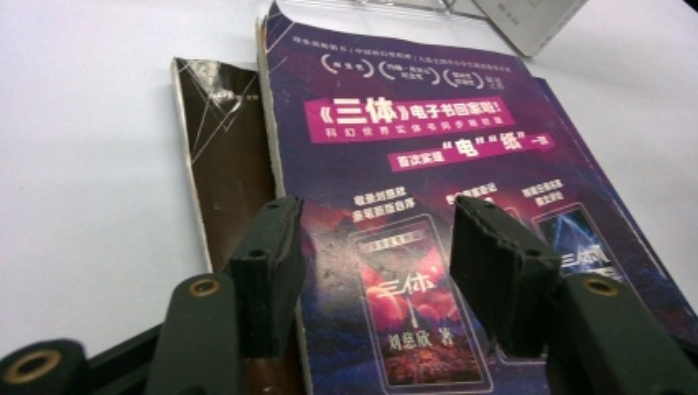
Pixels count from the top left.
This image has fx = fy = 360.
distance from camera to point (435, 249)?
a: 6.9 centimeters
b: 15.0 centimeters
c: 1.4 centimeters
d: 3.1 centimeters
b: 15.0 centimeters
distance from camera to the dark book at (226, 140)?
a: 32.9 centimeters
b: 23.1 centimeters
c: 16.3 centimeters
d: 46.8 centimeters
c: 16.3 centimeters
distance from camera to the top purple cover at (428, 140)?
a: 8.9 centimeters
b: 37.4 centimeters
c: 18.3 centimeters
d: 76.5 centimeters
c: 18.3 centimeters
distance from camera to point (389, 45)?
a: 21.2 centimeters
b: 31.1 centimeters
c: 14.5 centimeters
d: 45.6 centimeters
a: 21.2 centimeters
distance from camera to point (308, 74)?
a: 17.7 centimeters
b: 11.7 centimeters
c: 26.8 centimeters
a: 17.7 centimeters
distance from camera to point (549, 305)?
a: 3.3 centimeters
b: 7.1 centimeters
b: 7.1 centimeters
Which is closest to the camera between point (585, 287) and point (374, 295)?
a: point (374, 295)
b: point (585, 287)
b: point (585, 287)
